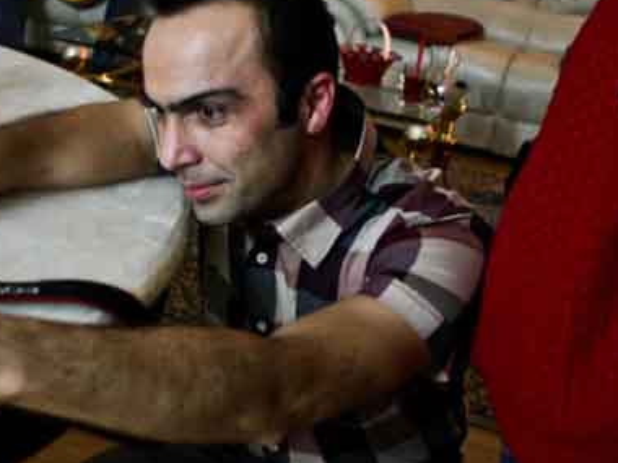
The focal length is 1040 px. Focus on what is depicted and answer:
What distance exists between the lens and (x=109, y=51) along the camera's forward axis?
131 inches

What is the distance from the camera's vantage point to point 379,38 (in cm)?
429

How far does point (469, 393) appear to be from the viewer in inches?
105

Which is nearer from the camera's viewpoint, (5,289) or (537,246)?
(5,289)

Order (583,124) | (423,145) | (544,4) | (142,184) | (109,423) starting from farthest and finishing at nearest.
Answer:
(544,4) > (423,145) > (142,184) > (583,124) > (109,423)

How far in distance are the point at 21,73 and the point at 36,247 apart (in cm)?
65

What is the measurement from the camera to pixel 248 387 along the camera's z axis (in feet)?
2.60

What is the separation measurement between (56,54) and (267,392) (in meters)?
3.94

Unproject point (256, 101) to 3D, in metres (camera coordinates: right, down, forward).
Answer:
(-0.05, -0.13, 1.03)

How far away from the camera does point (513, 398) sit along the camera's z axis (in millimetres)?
1068

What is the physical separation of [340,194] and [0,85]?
0.60 meters

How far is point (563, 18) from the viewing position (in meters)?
4.69

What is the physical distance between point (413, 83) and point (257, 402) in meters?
2.34

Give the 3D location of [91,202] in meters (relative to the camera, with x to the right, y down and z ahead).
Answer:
(-0.23, -0.03, 1.10)

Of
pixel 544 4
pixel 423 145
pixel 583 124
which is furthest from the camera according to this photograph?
pixel 544 4

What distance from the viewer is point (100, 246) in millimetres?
980

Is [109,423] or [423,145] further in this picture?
[423,145]

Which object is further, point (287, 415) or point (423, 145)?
point (423, 145)

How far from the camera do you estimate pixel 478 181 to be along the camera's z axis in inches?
158

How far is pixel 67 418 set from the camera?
0.73m

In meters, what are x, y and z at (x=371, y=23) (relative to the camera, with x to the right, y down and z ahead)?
(0.26, -0.87, 4.35)

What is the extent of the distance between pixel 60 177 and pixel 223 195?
0.19m

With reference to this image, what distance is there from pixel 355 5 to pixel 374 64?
47.8 inches
